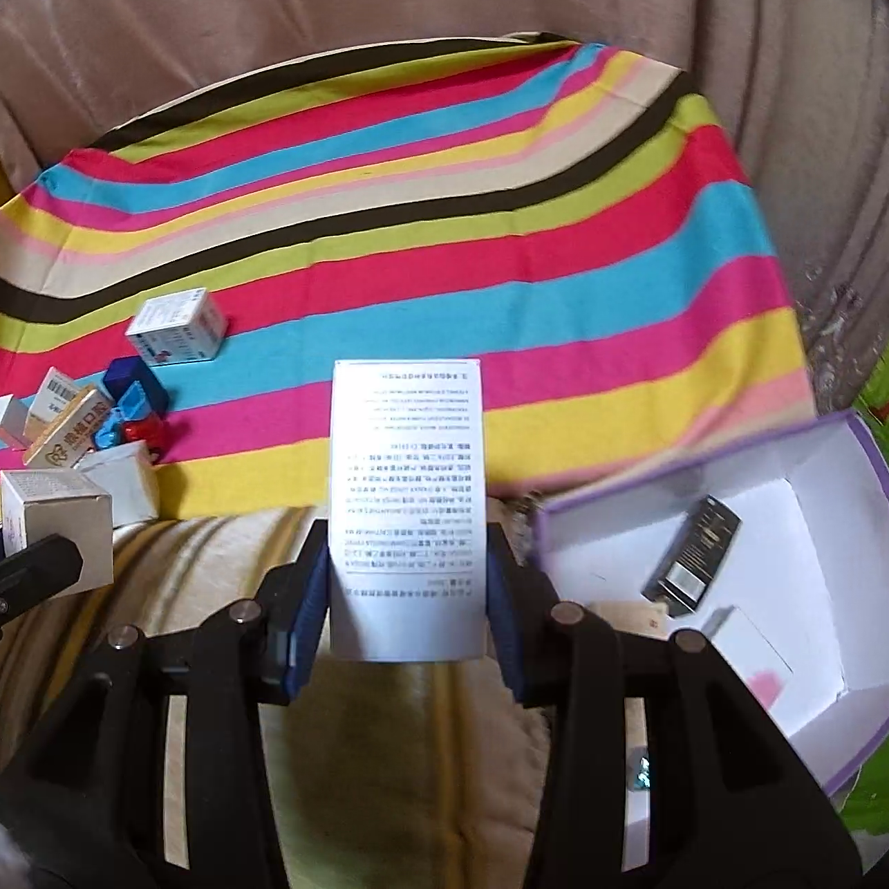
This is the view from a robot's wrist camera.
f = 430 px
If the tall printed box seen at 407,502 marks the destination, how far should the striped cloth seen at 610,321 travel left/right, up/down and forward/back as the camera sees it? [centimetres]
left by 13.4cm / down by 8.6cm / back by 15.4cm
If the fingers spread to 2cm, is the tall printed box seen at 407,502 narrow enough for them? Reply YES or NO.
NO
